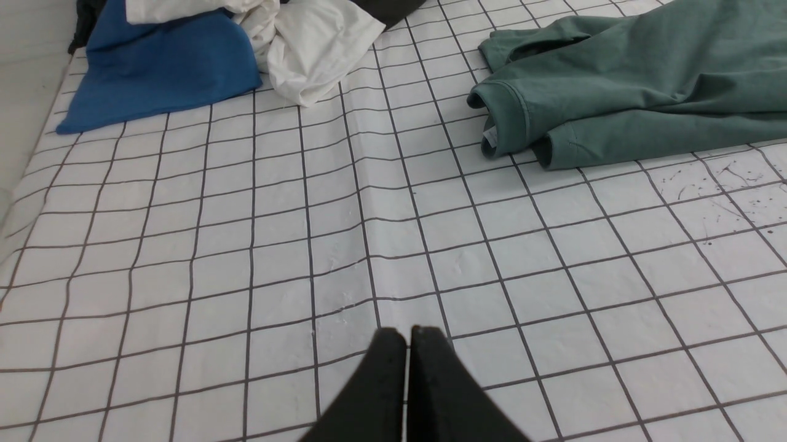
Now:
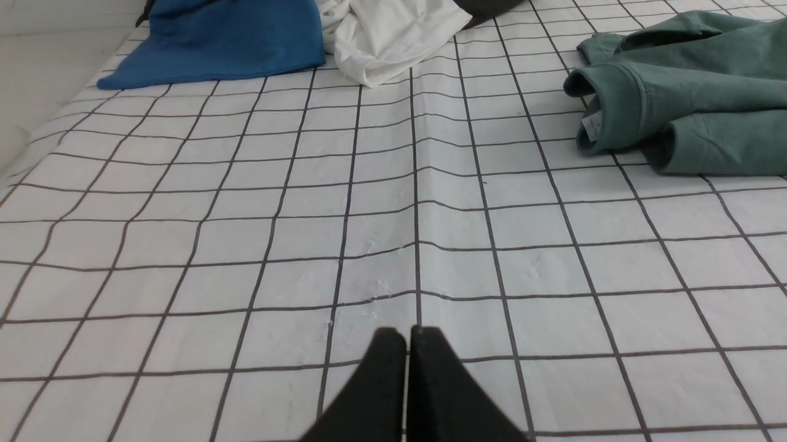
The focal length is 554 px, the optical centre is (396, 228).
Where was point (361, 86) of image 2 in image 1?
[299, 106]
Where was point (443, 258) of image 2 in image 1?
[390, 266]
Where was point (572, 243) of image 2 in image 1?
[483, 239]
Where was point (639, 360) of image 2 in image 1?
[533, 326]
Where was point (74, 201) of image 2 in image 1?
[77, 256]
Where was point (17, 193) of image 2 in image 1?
[26, 256]
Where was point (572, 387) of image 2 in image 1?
[489, 354]
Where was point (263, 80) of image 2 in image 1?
[209, 107]
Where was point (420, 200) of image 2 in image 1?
[366, 218]
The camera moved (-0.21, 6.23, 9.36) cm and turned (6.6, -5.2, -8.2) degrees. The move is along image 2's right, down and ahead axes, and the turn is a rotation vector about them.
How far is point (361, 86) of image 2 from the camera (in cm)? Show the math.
In image 1: (299, 106)
Lens distortion: small
Without the rotation = (299, 106) rotated by (-6.6, 5.2, 8.2) degrees = (365, 164)
Shift in y = 164 - 86 = 78 px
Pixels from centre = 164 - 228 = -64 px
Depth = (focal length * move down - pixels from centre * move ahead) / shift = (554 * 6.23 - (-64) * 9.36) / 78 = (3451.42 - (-599.04)) / 78 = 4050.46 / 78 = 51.9 cm
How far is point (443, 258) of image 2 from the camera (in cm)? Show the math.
In image 1: (390, 266)
Lens distortion: small
Without the rotation = (390, 266) rotated by (-6.6, 5.2, 8.2) degrees = (430, 333)
Shift in y = 333 - 258 = 75 px
Pixels from centre = 333 - 228 = 105 px
Depth = (focal length * move down - pixels from centre * move ahead) / shift = (554 * 6.23 - 105 * 9.36) / 75 = (3451.42 - 982.8) / 75 = 2468.62 / 75 = 32.9 cm
